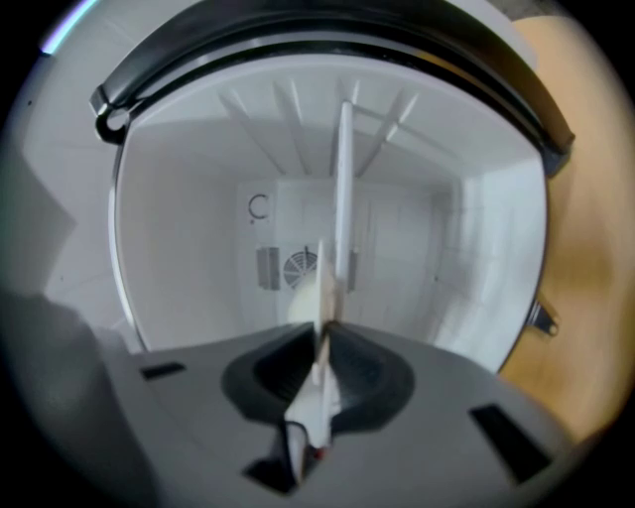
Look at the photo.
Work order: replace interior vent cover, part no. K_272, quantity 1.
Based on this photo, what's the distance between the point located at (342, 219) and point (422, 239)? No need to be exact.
About 0.23 m
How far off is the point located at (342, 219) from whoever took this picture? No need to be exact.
About 0.11 m
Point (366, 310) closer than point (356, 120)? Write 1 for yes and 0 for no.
0
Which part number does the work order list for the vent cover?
K_272
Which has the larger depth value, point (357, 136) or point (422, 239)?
Point (422, 239)
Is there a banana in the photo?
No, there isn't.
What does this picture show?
A wide-angle view from a gripper looking down into an open, mostly empty white container with a dark rim and a round vent at the bottom.
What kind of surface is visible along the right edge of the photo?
A tan, wood-like surface
